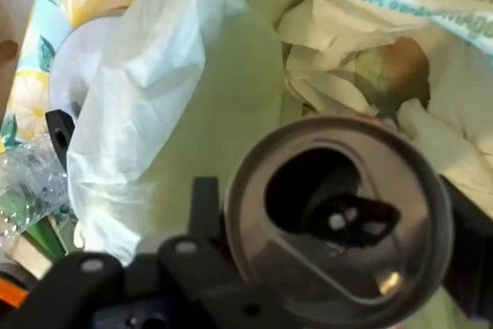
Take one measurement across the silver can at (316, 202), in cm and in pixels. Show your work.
Real span ≈ 5.2 cm
Opposite edges: (252, 148), (428, 297)
Span in pixels = sqrt((428 - 252)^2 + (297 - 148)^2) = 231 px
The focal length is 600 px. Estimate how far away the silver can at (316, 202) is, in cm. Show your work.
Depth = focal length * real span / span in pixels = 600 * 5.2 / 231 = 13.5 cm
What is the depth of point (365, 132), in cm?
14.6
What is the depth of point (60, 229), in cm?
51.1
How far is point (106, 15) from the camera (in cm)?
45.8
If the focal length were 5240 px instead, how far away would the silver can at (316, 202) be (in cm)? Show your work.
Depth = focal length * real span / span in pixels = 5240 * 5.2 / 231 = 118.0 cm
